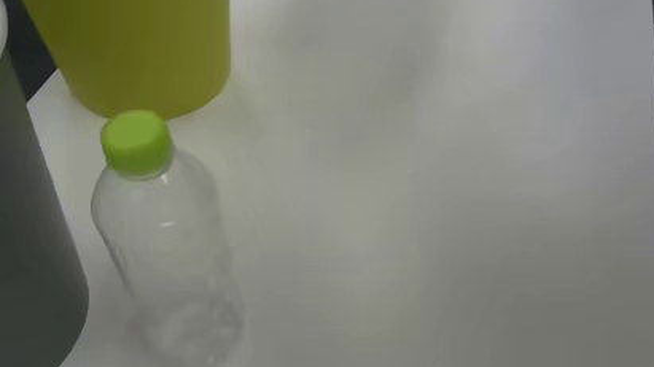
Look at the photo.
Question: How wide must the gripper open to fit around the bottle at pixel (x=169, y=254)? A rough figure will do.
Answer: 0.06 meters.

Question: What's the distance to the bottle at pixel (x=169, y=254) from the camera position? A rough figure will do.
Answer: 0.33 meters.

